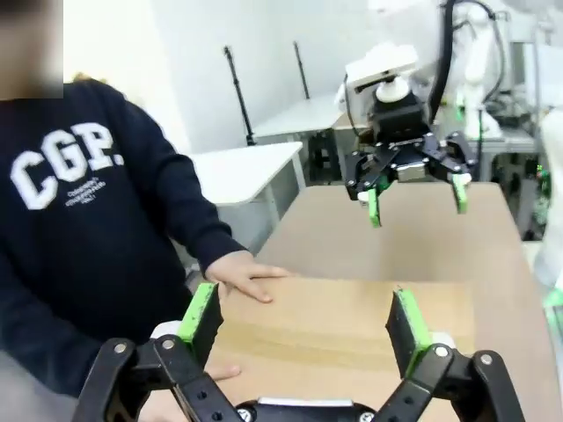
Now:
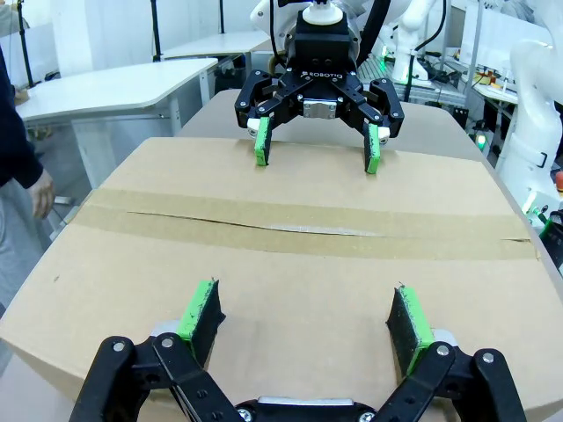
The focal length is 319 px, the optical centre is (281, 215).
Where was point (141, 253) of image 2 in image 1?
[242, 365]
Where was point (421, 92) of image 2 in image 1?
[493, 145]
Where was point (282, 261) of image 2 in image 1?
[309, 374]
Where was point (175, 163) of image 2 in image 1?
[261, 304]
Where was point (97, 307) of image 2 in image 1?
hidden
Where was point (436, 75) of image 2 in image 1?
[507, 121]
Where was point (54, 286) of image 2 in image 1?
hidden
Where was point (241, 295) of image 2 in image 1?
[287, 391]
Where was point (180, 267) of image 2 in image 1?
[261, 374]
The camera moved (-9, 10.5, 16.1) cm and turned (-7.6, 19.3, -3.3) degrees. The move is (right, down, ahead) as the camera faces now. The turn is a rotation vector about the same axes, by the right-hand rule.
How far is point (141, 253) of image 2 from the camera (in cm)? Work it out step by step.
Match in image 1: (242, 365)
Lens distortion: too large to triangulate
Depth by eye ≈ 17.4 cm
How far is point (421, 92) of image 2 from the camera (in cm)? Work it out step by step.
Match in image 1: (493, 145)
Lens distortion: too large to triangulate
Depth by eye ≈ 132.4 cm
